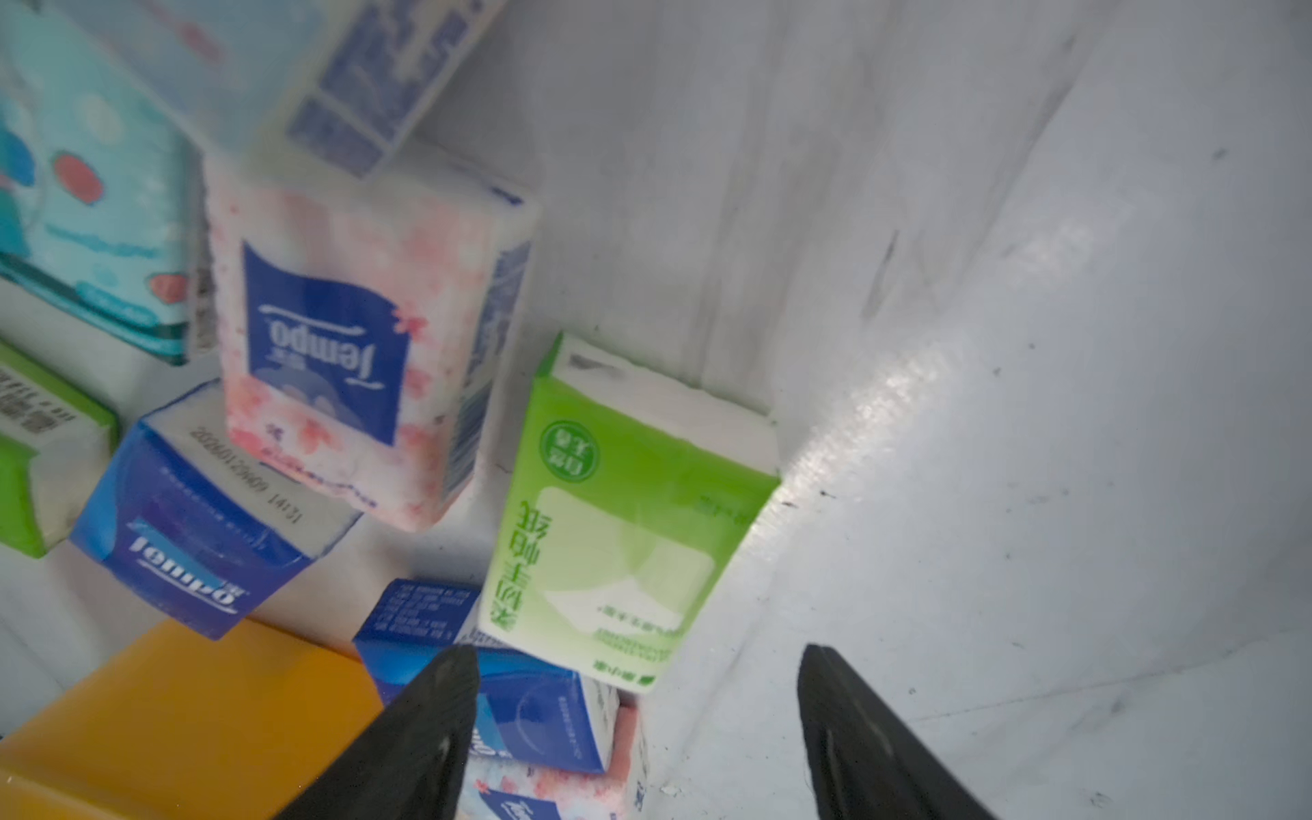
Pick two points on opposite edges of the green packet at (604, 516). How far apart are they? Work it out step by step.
True size ≈ 4.7 cm
Edge pixels: (513, 476), (724, 568)
Size in the image = √((724 - 513)² + (568 - 476)²) = 230 px
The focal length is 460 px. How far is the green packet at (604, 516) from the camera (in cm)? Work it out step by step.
Depth = focal length × true size / size in the image = 460 × 4.7 / 230 = 9.4 cm
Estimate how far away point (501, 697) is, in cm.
13.4
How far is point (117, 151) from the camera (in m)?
0.080
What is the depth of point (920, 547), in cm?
11.7
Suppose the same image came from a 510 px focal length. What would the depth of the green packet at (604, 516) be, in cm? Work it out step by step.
Depth = focal length × true size / size in the image = 510 × 4.7 / 230 = 10.4 cm
